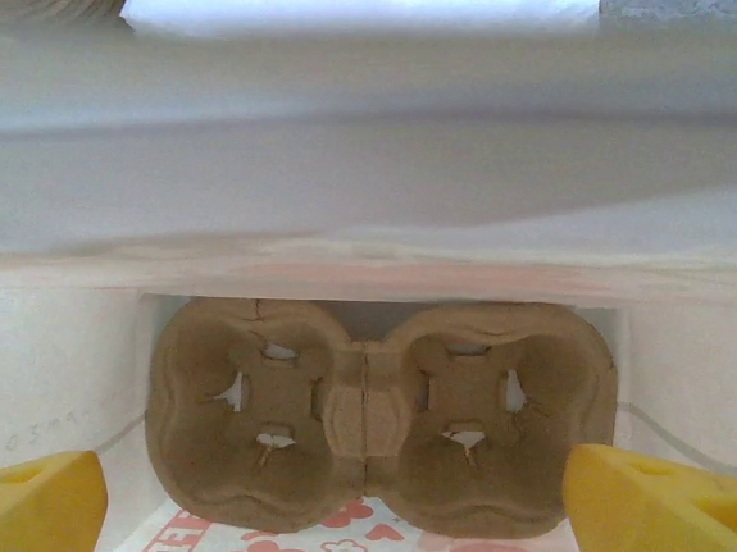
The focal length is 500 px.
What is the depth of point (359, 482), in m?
0.224
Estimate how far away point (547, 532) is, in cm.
22.5
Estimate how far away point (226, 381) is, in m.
0.270
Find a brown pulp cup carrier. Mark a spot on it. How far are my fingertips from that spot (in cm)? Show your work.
Where the fingertips would meet: pixel (335, 473), depth ≈ 9.3 cm
Brown pulp cup carrier: pixel (344, 418), depth ≈ 22.1 cm
Ahead = object depth - fingertip depth = 22.1 - 9.3 = 12.8 cm
Right of the fingertips ≈ 0.5 cm
Down from the fingertips ≈ 2.4 cm
Distance = √(ahead² + right² + down²) = √(12.8² + 0.5² + 2.4²) = 13.0 cm
